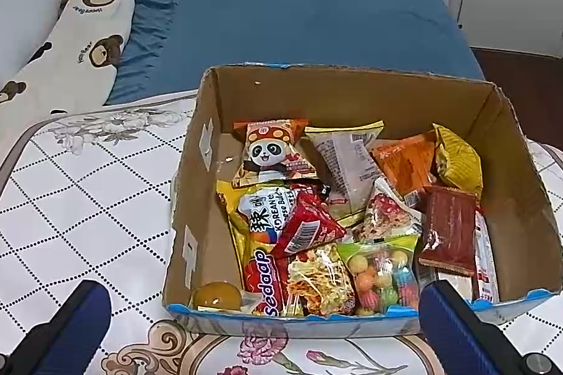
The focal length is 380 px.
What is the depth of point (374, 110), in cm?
41.1
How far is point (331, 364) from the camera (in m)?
0.315
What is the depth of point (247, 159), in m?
0.391
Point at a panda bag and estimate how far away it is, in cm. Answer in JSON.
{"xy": [272, 158], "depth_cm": 38.6}
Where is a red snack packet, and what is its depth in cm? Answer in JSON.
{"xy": [450, 214], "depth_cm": 33.6}
